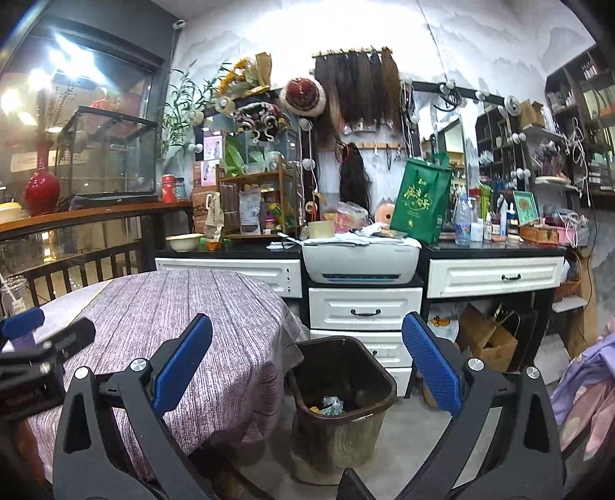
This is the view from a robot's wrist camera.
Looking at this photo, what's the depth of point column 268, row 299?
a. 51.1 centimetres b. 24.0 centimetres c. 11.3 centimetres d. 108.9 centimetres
a.
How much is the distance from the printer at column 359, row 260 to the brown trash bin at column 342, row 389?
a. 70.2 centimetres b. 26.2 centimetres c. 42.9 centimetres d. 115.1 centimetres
c.
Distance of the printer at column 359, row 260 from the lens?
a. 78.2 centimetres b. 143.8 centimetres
a.
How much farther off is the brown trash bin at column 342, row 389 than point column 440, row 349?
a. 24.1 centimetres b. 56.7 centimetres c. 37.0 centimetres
b.
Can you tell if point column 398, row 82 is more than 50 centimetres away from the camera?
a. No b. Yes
b.
